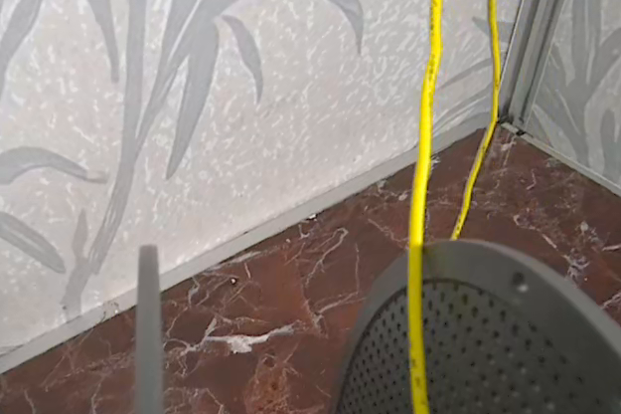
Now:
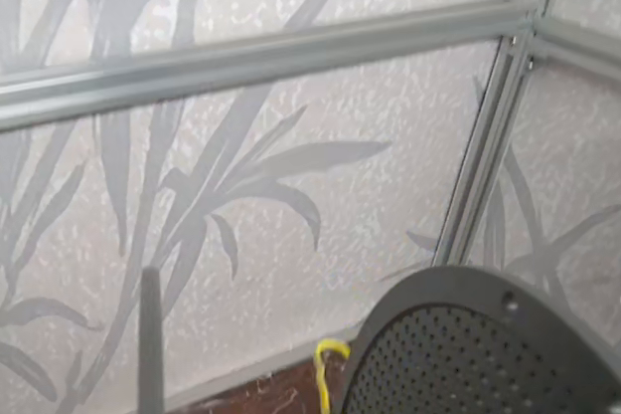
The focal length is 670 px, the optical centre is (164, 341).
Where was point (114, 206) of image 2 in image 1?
[96, 15]
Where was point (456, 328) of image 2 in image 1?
moved
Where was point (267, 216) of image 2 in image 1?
[295, 12]
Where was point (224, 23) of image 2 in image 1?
out of view
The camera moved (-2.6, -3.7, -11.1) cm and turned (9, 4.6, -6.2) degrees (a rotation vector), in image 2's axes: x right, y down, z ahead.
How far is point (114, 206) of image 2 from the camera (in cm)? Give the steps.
Match in image 1: (96, 15)
Lens distortion: small, but non-square pixels can throw off triangulation
Depth by eye ≈ 67.4 cm
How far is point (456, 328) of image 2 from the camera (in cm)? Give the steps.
Match in image 1: it moved, so can't triangulate
Depth by eye ≈ 13.5 cm
